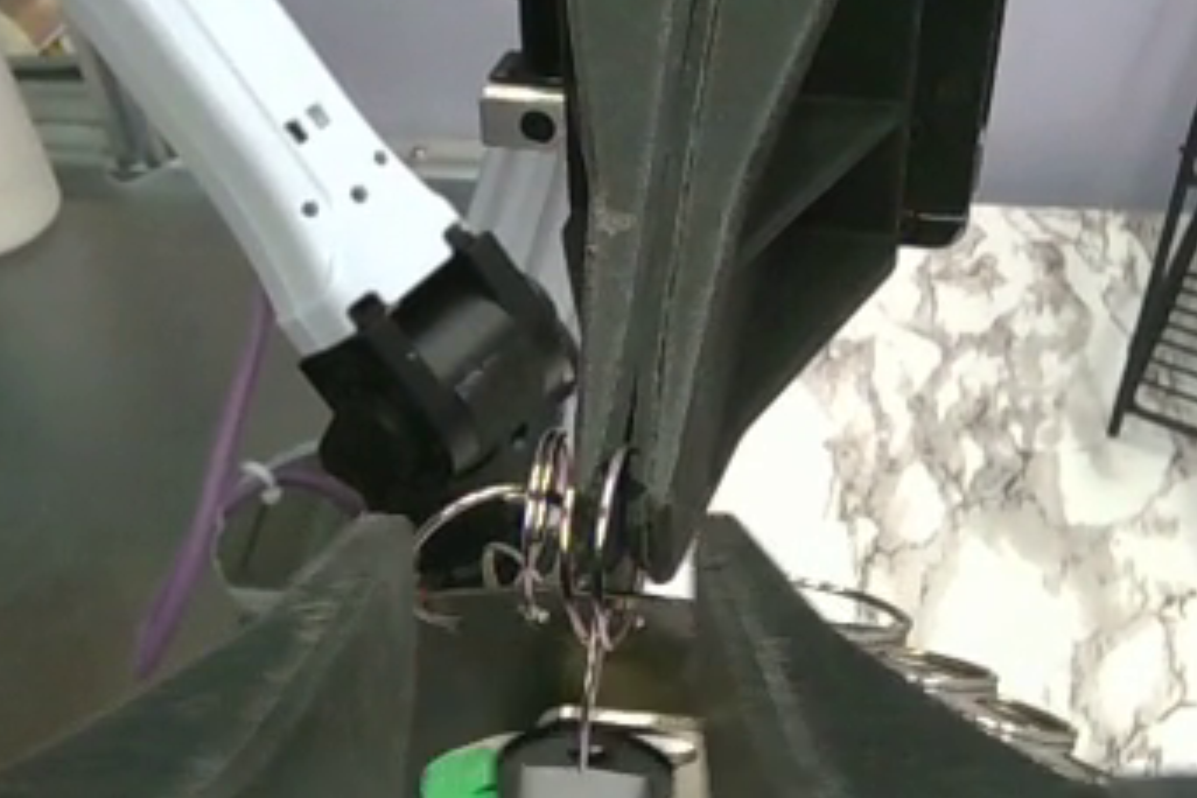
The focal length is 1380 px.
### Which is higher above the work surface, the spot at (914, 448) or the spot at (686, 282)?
spot at (686, 282)

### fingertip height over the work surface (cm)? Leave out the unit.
34.9

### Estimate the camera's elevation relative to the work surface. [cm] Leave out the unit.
46.8

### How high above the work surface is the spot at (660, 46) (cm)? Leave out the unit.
38.3

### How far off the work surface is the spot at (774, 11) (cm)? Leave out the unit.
38.5

